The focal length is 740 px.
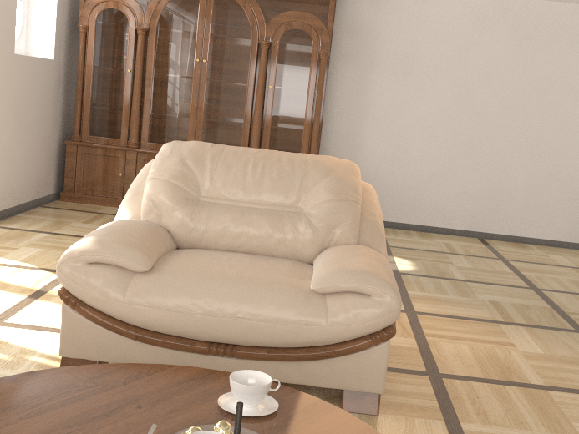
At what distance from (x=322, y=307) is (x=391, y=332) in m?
0.27

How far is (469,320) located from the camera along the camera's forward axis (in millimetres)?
4244

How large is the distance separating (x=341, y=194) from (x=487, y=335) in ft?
4.34

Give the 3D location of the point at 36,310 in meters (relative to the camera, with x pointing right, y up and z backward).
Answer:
(-1.23, -0.46, -3.62)

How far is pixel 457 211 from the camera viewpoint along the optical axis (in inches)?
283

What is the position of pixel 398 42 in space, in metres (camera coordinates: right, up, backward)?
(1.03, 1.65, -6.98)

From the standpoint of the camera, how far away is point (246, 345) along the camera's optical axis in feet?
9.20

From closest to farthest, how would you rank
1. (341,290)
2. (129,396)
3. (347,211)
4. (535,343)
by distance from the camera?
1. (129,396)
2. (341,290)
3. (347,211)
4. (535,343)

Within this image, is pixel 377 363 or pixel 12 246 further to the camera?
pixel 12 246

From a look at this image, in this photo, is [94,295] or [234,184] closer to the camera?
[94,295]

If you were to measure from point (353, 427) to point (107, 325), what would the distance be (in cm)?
133

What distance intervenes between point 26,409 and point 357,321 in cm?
133

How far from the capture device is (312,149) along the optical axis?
21.6 feet

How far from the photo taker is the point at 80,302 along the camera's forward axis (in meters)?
2.80

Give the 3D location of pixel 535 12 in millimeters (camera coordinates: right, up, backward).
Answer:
(2303, 1909, -6865)

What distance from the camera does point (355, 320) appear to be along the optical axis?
8.91 ft

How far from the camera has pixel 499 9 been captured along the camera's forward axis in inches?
271

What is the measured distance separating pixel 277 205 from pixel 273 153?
290mm

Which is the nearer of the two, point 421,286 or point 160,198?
point 160,198

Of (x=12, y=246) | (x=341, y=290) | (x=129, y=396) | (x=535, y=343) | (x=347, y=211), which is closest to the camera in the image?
(x=129, y=396)

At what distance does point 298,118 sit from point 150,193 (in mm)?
3454

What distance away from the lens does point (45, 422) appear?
5.37 ft

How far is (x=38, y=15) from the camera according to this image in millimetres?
6347
